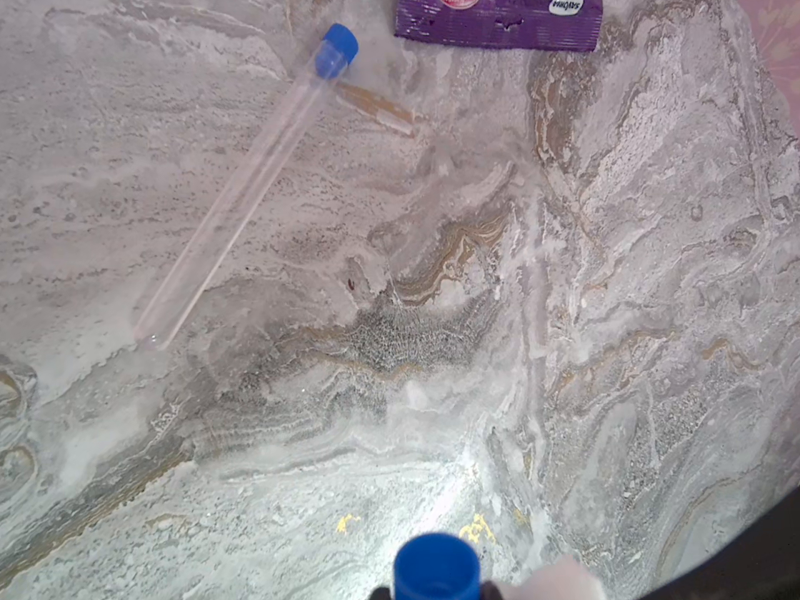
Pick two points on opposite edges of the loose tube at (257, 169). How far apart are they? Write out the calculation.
Actual span ≈ 16.1 cm
Edges: (143, 347), (348, 31)
Span in pixels = √((348 - 143)² + (347 - 31)²) = 377 px
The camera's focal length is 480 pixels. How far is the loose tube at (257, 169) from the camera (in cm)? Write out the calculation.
Distance = focal length · actual span / span in pixels = 480 · 16.1 / 377 = 20.5 cm
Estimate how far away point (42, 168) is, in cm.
18.4
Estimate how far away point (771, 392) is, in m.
0.38
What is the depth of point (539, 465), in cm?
28.0
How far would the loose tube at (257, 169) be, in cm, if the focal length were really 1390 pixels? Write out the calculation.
Distance = focal length · actual span / span in pixels = 1390 · 16.1 / 377 = 59.4 cm
